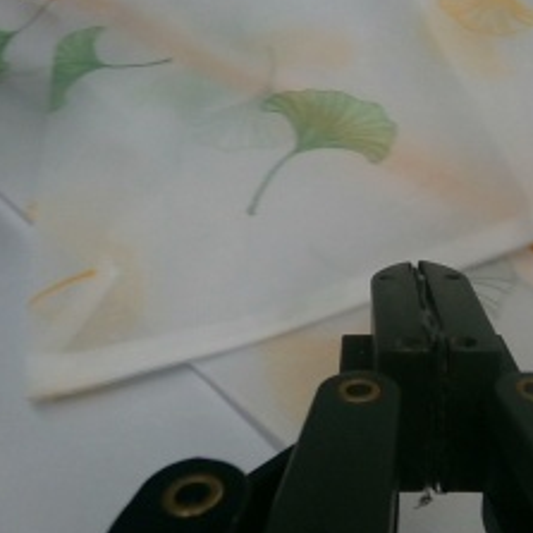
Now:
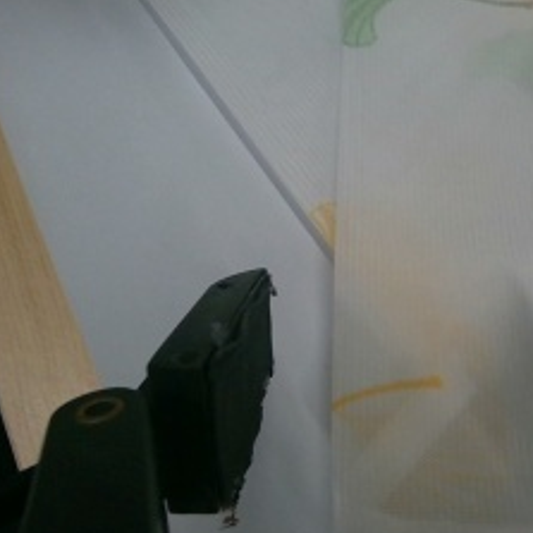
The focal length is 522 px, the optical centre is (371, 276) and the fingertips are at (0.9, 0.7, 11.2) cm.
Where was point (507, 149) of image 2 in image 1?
[151, 139]
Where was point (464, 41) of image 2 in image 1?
[127, 91]
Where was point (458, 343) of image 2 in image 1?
[107, 248]
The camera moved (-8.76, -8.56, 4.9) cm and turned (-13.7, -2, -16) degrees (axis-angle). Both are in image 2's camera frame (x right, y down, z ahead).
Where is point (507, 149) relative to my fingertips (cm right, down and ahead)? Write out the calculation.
Same point in image 1: (151, 139)
Lens distortion: small
With the camera's turn undone = (151, 139) rotated by (13.7, 2, 16) degrees = (218, -63)
Disparity in x = 218 − 507 = -289 px
Pixels from centre = 218 − 371 = -153 px
Depth = (focal length × move right − pixels from centre × move ahead) ÷ disparity = (522 × (-8.76) − (-153) × 4.9) ÷ (-289) = (-4572.72 − (-749.7)) ÷ (-289) = -3823.02 ÷ (-289) = 13.2 cm
Right of the camera = (x − centre x) × depth ÷ focal length = (507 − 371) × 13.2 ÷ 522 = 3.4 cm
Down from the camera = (y − centre y) × depth ÷ focal length = (149 − 276) × 13.2 ÷ 522 = -3.2 cm
Offset = (right, down, depth) − fingertips = (3.4, -3.2, 13.2) − (0.9, 0.7, 11.2) = (2.5, -3.9, 2.0) cm
Would closing now pinch that exact spot? no
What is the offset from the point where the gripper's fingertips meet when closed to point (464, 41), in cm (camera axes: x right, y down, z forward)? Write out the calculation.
Same point in image 1: (127, 91)
Lens distortion: small
With the camera's turn undone = (127, 91) rotated by (13.7, 2, 16) degrees = (202, -130)
Disparity in x = 202 − 464 = -262 px
Pixels from centre = 202 − 371 = -169 px
Depth = (focal length × move right − pixels from centre × move ahead) ÷ disparity = (522 × (-8.76) − (-169) × 4.9) ÷ (-262) = (-4572.72 − (-828.1)) ÷ (-262) = -3744.62 ÷ (-262) = 14.3 cm
Right of the camera = (x − centre x) × depth ÷ focal length = (464 − 371) × 14.3 ÷ 522 = 2.5 cm
Down from the camera = (y − centre y) × depth ÷ focal length = (41 − 276) × 14.3 ÷ 522 = -6.4 cm
Offset = (right, down, depth) − fingertips = (2.5, -6.4, 14.3) − (0.9, 0.7, 11.2) = (1.6, -7.1, 3.1) cm
Would closing now pinch that exact spot? no
